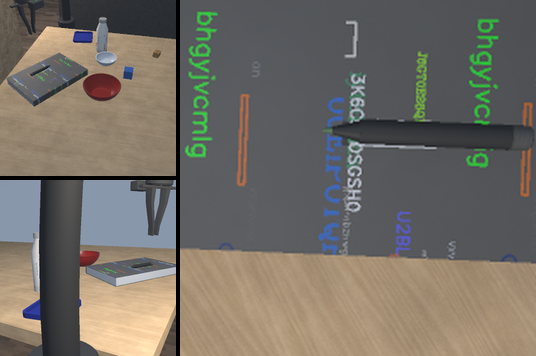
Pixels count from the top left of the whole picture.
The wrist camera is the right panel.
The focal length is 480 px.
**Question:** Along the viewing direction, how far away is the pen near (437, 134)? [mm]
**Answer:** That's 205 millimetres.

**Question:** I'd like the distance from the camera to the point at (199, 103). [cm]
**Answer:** 20.9 centimetres from the camera.

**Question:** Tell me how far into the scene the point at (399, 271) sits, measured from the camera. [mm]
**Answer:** Somewhere near 234 millimetres.

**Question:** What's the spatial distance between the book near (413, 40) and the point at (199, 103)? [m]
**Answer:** It's about 0.098 metres.

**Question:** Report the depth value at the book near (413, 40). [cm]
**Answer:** It's about 21.9 centimetres away.

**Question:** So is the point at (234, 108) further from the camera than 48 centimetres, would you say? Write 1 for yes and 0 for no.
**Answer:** 0

